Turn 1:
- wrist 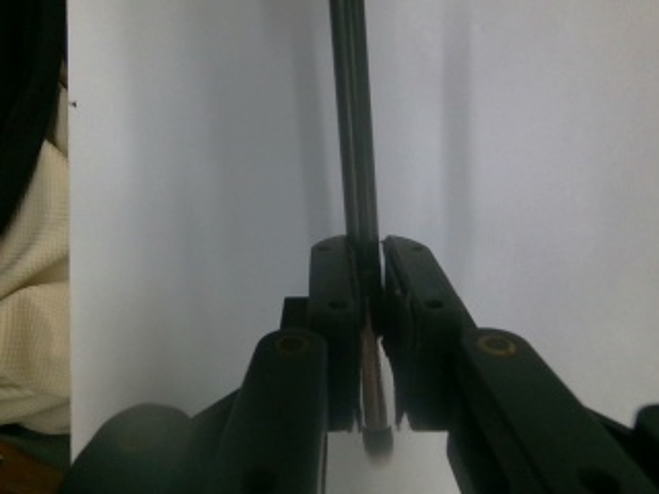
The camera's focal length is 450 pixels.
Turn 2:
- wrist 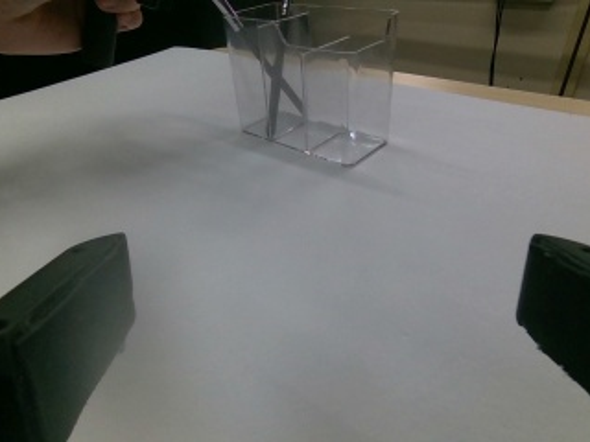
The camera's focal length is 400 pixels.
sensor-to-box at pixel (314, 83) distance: 0.285 m
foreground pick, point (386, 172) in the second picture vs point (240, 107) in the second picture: point (386, 172) in the second picture
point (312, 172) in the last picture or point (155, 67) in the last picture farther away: point (155, 67) in the last picture
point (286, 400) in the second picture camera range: 0.161 m
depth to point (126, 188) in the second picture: 0.307 m
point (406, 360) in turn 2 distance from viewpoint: 0.172 m
